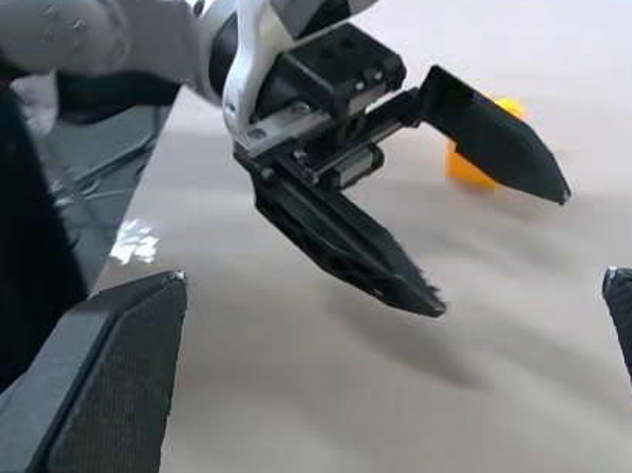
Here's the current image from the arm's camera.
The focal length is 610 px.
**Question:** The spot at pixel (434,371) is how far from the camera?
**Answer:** About 24.1 cm.

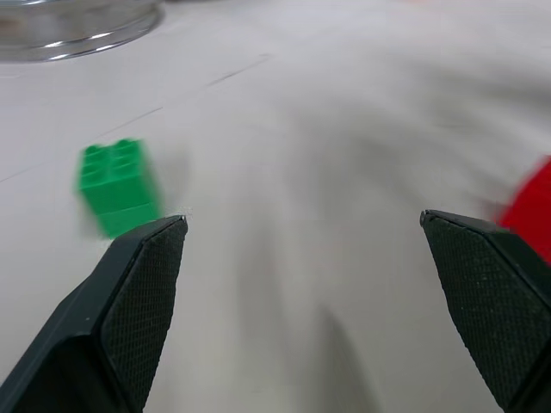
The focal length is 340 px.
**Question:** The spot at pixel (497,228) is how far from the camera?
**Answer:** About 7.7 cm.

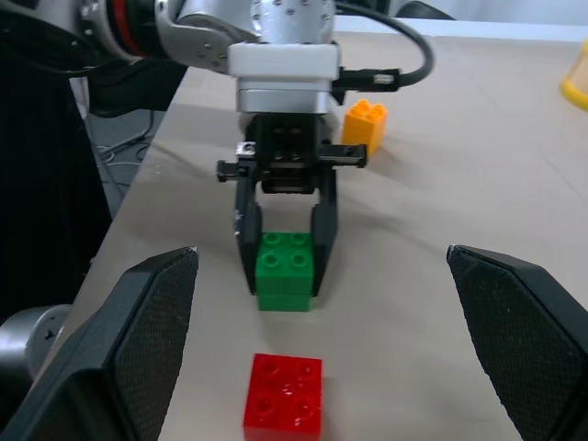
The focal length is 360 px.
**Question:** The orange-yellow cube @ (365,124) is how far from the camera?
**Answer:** About 31.7 cm.

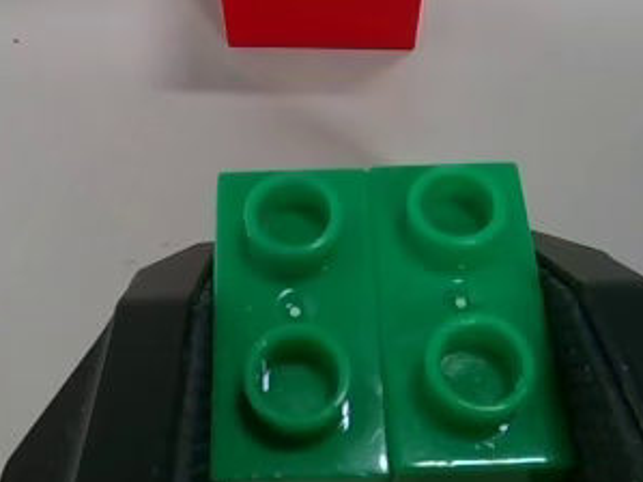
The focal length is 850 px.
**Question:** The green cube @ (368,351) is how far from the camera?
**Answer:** About 7.8 cm.

